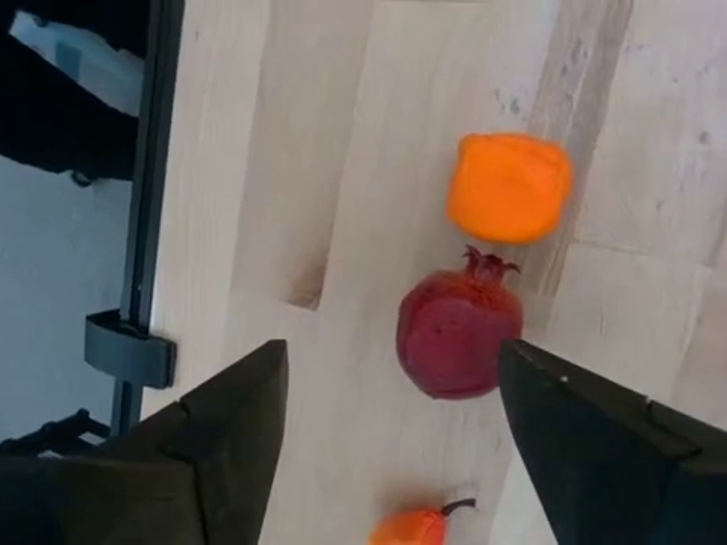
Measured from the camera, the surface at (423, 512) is 207 millimetres away.
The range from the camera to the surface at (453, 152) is 195 millimetres.
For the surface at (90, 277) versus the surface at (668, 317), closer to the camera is the surface at (668, 317).
